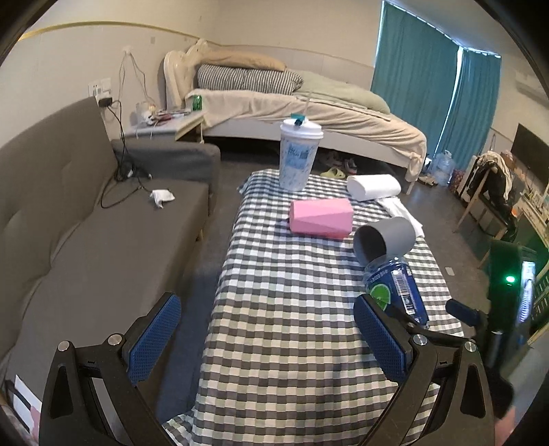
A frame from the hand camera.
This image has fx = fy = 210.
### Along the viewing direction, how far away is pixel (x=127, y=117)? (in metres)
0.907

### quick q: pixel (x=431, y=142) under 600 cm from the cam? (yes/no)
Yes

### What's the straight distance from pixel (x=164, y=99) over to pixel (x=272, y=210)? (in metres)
1.544

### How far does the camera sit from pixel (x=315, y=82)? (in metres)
1.609

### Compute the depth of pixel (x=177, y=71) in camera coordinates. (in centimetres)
110.1

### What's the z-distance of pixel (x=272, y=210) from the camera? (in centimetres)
38.3

